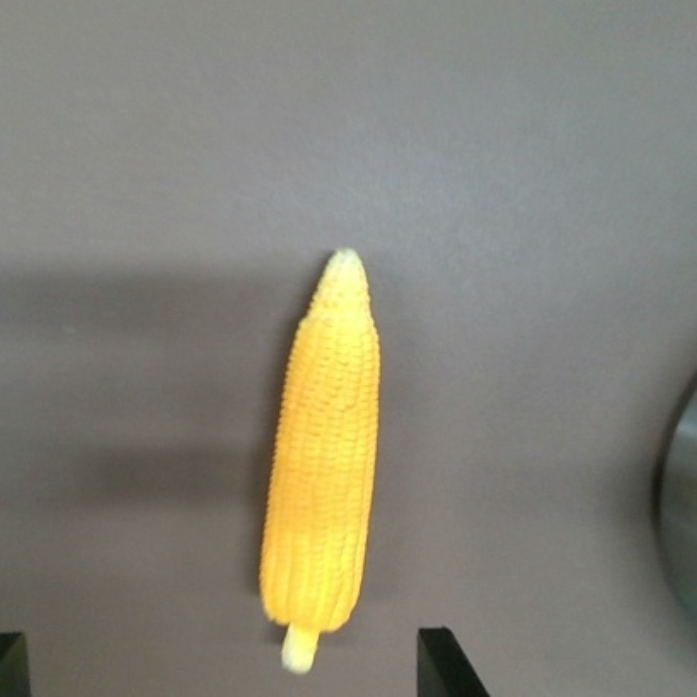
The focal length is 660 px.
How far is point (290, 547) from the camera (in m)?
0.291
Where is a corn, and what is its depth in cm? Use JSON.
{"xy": [326, 438], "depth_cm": 27.8}
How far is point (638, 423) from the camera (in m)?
0.322
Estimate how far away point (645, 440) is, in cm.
32.4
